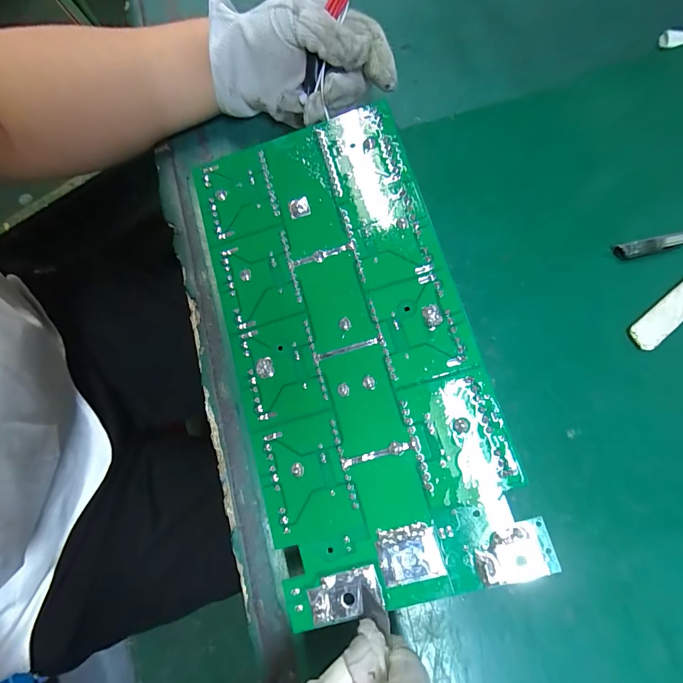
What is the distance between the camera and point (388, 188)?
0.214 meters

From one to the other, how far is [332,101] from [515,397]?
24.5 cm

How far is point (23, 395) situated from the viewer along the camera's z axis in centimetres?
22.1

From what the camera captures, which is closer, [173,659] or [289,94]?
[289,94]

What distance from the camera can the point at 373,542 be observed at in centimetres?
18.1

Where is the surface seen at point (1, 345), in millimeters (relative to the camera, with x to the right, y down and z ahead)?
(-199, 2, 201)

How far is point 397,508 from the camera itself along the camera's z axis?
0.600 ft

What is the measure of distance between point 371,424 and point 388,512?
0.152 ft

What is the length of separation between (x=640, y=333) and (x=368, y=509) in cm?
23.8

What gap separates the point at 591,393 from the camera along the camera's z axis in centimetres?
24.6

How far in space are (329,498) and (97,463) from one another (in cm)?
25.4

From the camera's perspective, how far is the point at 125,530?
0.337 m

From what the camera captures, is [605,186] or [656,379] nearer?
[656,379]

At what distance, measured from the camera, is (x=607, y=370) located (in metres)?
0.249

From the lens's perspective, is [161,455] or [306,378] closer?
[306,378]

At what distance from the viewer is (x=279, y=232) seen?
21.8 cm

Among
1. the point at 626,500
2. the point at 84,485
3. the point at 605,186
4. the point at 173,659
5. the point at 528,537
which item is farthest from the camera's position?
the point at 173,659

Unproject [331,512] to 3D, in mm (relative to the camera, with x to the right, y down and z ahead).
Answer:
(-6, 94, 187)

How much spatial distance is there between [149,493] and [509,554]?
0.333m

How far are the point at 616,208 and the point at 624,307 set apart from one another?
365 mm

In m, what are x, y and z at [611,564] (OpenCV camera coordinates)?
(0.174, 0.144, 0.221)

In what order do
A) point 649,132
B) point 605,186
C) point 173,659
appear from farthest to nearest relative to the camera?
point 173,659
point 605,186
point 649,132

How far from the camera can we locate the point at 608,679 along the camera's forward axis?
0.676ft
